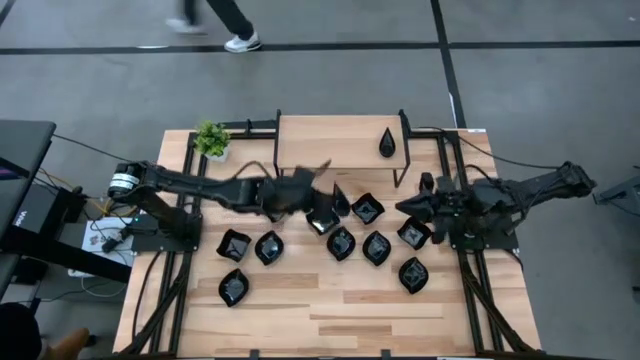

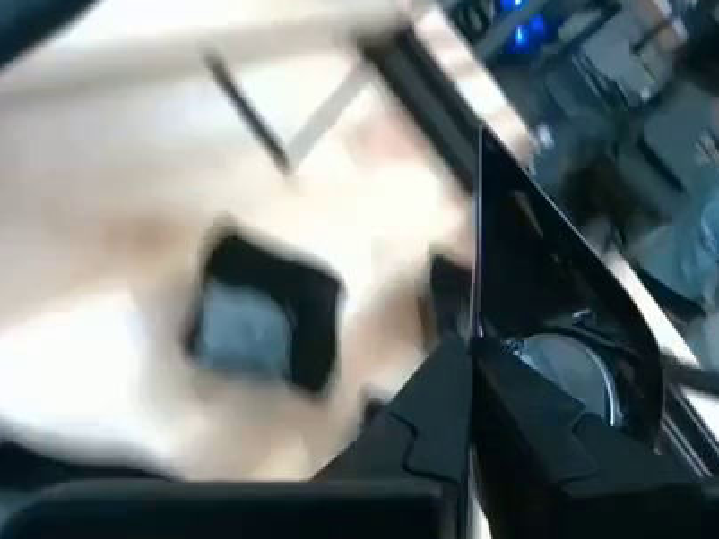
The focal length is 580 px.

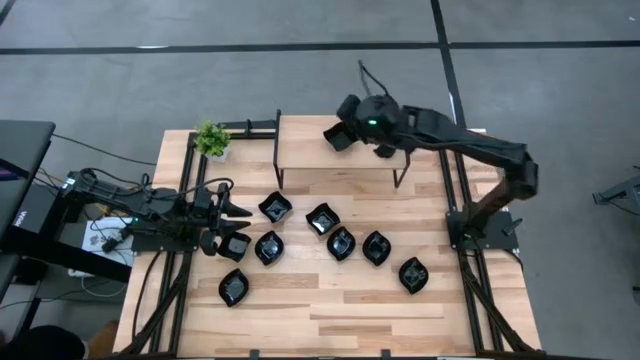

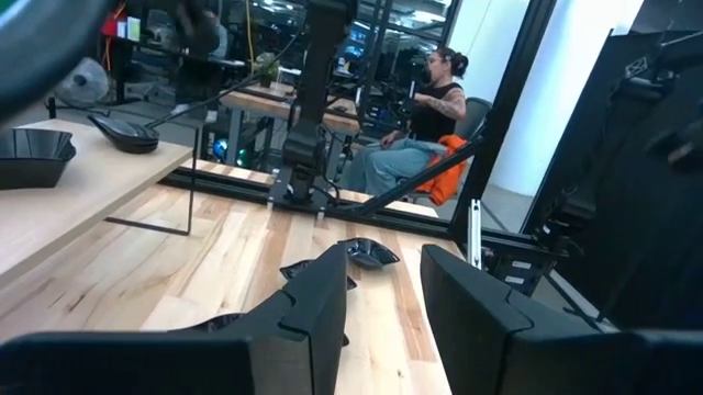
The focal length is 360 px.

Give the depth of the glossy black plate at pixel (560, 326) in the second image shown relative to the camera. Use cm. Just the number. 11.7
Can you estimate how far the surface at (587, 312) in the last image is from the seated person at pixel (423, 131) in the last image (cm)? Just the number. 168.2
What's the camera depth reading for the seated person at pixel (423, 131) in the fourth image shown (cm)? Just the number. 233.7
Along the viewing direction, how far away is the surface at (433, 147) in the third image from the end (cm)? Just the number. 56.7
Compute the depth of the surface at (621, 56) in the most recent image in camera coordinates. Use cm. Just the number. 241.9
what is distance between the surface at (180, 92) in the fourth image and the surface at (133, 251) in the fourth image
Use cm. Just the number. 383.1
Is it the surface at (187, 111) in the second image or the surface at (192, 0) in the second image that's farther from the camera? surface at (187, 111) in the second image
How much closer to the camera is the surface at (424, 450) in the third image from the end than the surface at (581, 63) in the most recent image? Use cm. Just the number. 324.8
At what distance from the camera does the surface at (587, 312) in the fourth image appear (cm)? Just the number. 242.7
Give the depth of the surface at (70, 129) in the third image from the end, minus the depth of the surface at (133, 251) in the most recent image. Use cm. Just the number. -14.9
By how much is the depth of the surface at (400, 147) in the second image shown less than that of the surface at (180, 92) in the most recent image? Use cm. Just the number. 325.7
